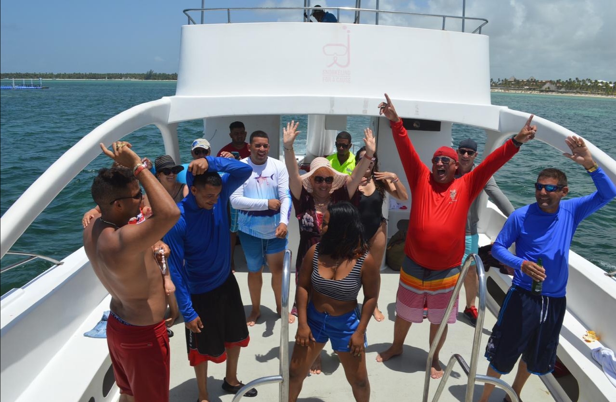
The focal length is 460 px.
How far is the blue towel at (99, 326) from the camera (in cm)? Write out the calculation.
Edge pixels: (105, 311), (104, 338)
Real span ≈ 19.0 cm
Span in pixels = √((105 - 104)² + (338 - 311)²) = 27 px
Depth = focal length · real span / span in pixels = 460 · 19.0 / 27 = 323.7 cm
